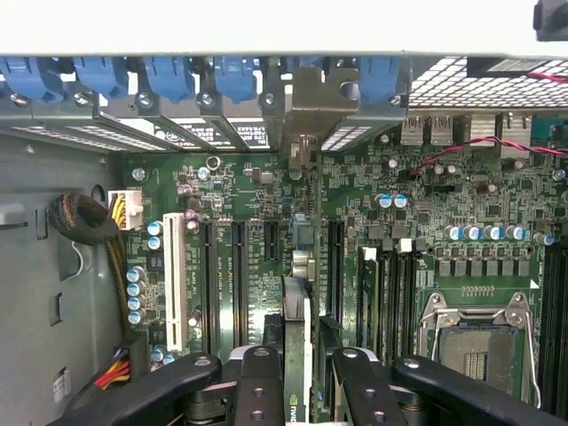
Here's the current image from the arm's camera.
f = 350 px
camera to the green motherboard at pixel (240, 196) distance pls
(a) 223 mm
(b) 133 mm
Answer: a
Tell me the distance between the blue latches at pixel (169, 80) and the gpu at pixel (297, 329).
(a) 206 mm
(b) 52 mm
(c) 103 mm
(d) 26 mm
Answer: c
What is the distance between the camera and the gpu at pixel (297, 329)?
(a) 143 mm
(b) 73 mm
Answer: a
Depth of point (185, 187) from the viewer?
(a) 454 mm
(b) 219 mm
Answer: b
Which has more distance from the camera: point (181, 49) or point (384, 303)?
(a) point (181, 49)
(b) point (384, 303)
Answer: b
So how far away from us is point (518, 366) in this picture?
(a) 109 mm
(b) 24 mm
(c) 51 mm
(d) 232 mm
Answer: d
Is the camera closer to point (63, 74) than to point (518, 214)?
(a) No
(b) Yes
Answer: b
